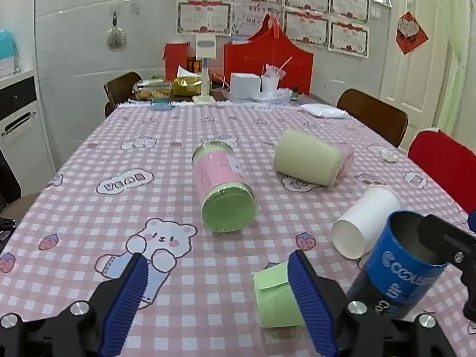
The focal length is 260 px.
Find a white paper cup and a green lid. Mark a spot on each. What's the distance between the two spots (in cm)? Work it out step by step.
White paper cup: at (356, 231), depth ≈ 26.0 cm
Green lid: at (229, 206), depth ≈ 29.8 cm
Offset in the image plane ≈ 14.4 cm
Depth offset = 29.8 − 26.0 = 3.8 cm
Total distance = √(offset in the image plane² + depth offset²) = √(14.4² + 3.8²) = 14.9 cm
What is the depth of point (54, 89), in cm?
121.8
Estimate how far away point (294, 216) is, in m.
0.356
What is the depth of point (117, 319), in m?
0.076
